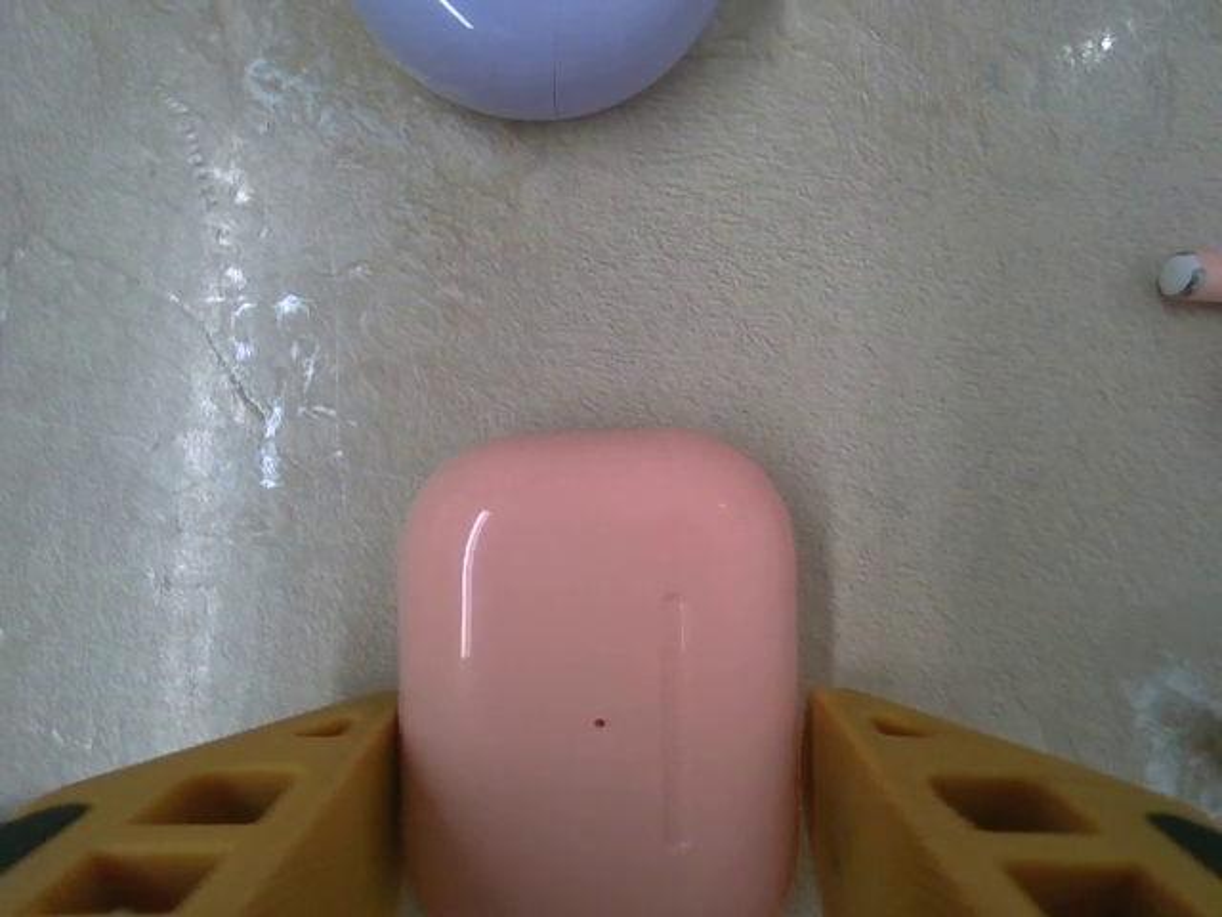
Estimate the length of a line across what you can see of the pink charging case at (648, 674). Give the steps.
Real span: about 4.4 cm
Edge pixels: (401, 674), (797, 674)
Apparent span = 797 - 401 = 396 px
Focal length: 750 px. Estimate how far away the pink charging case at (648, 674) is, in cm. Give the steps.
Depth = focal length * real span / apparent span = 750 * 4.4 / 396 = 8.3 cm
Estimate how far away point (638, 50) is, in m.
0.085
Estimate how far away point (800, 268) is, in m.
0.099
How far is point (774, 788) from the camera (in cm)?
8.0
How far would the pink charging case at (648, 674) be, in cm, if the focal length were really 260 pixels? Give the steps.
Depth = focal length * real span / apparent span = 260 * 4.4 / 396 = 2.9 cm
